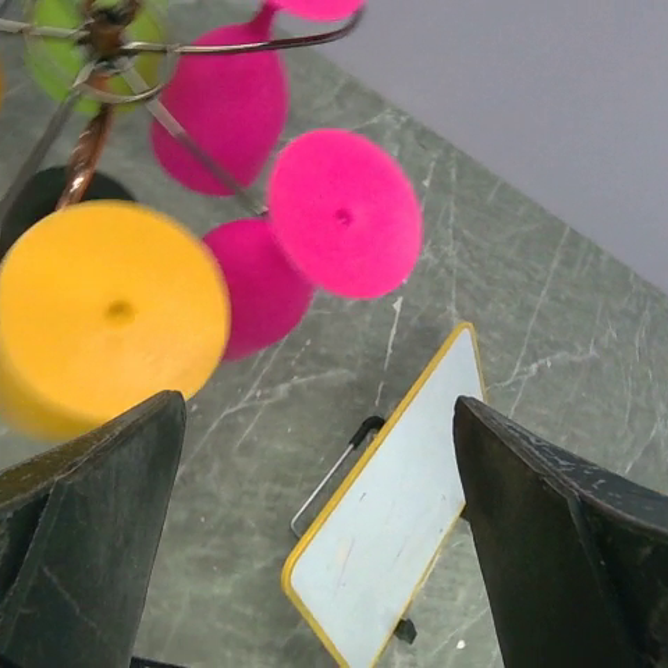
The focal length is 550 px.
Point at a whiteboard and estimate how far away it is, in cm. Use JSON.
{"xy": [356, 569], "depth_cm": 45.2}
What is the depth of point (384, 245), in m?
0.236
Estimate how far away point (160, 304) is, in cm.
18.6
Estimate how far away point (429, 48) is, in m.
0.659
